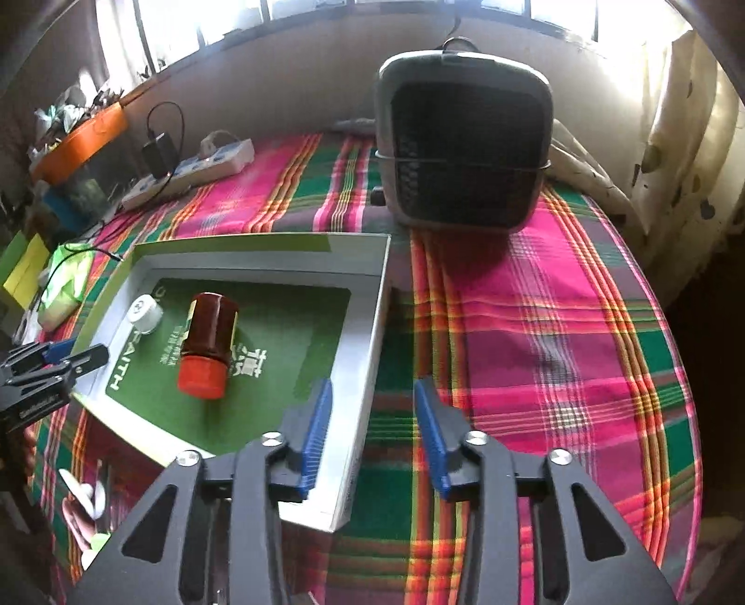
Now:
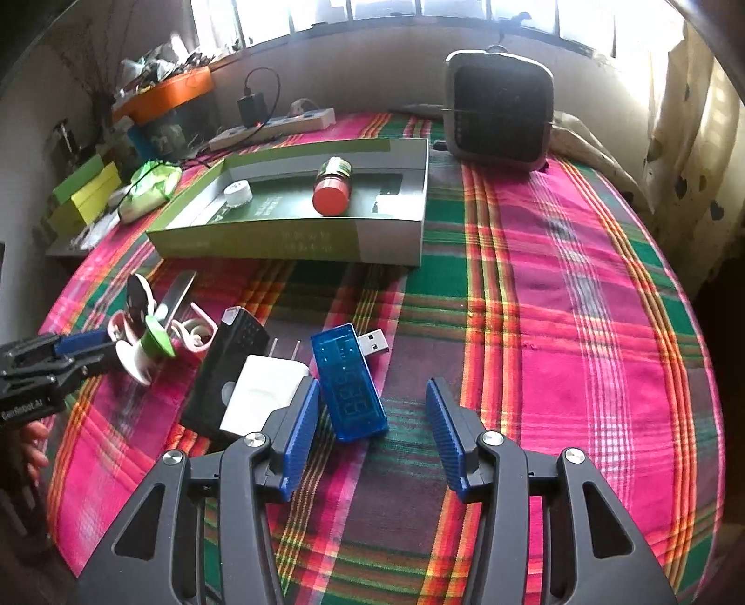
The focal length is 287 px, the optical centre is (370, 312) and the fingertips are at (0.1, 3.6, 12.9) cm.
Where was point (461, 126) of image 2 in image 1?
[409, 184]
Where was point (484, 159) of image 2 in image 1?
[444, 227]
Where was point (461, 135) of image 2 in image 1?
[408, 197]
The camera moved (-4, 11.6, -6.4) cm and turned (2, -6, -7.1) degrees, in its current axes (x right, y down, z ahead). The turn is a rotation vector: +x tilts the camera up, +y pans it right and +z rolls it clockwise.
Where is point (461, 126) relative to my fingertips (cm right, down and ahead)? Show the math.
Match in image 1: (409, 184)
Lens distortion: too large to triangulate
Estimated depth ≈ 23.7 cm
Right of the camera ≈ 9.3 cm
Down from the camera ≈ -18.9 cm
From the fingertips = (right, down, depth) − fingertips = (9.3, -18.9, 23.7) − (0.1, 3.6, 12.9) = (9.2, -22.5, 10.8) cm
If I closed now, would that point be between the fingertips? no
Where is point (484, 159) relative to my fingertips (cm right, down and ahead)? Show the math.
Match in image 1: (444, 227)
Lens distortion: too large to triangulate
Estimated depth ≈ 25.6 cm
Right of the camera ≈ 12.1 cm
Down from the camera ≈ -16.3 cm
From the fingertips = (right, down, depth) − fingertips = (12.1, -16.3, 25.6) − (0.1, 3.6, 12.9) = (12.0, -19.9, 12.7) cm
If I closed now, would that point be between the fingertips? no
